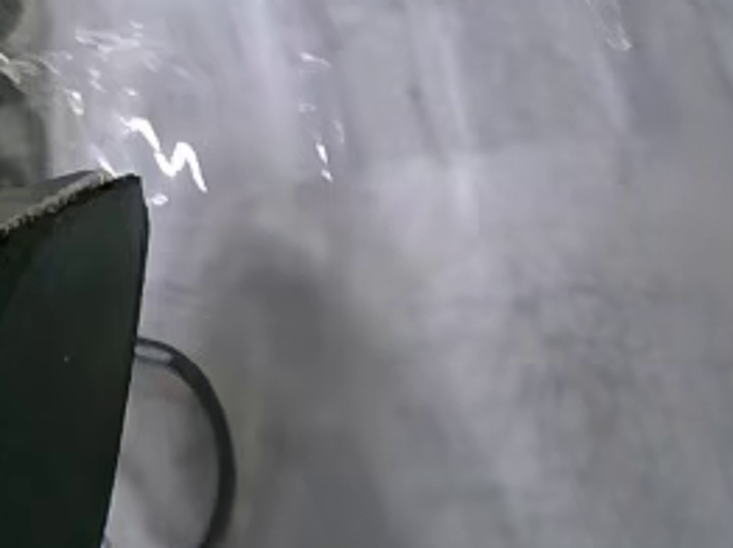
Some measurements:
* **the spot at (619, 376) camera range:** 0.111m
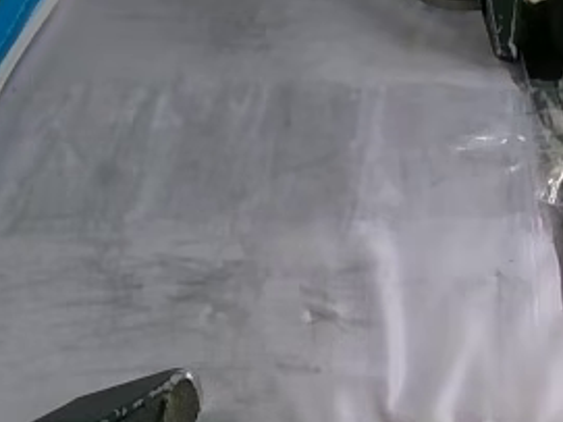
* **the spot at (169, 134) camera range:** 0.137m
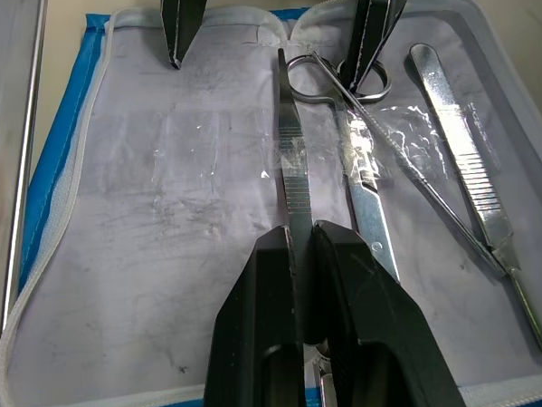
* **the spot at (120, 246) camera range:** 0.105m
